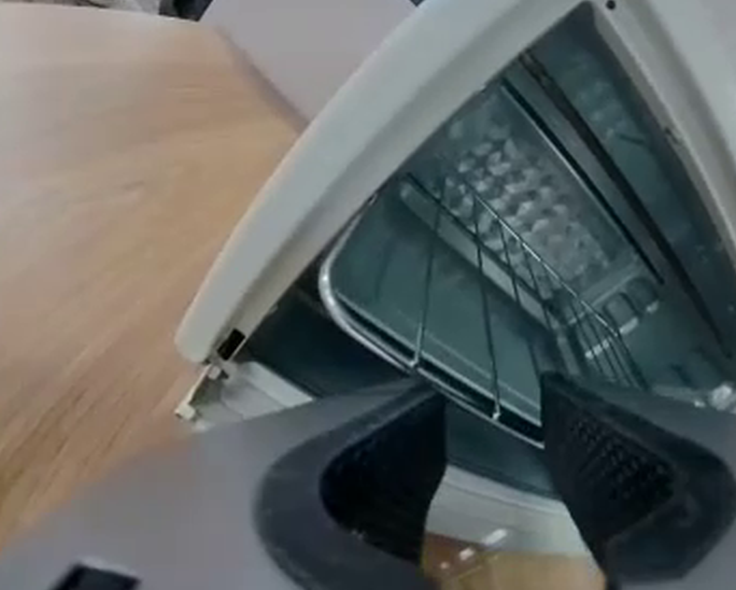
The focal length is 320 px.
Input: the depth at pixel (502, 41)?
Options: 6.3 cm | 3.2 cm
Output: 6.3 cm
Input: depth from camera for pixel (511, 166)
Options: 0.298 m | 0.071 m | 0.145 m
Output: 0.298 m
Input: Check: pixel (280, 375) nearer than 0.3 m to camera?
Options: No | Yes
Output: Yes
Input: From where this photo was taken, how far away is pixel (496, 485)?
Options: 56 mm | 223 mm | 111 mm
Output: 223 mm
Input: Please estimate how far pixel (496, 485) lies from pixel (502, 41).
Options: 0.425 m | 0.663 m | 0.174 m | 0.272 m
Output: 0.272 m
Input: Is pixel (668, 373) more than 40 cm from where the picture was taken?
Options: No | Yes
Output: No
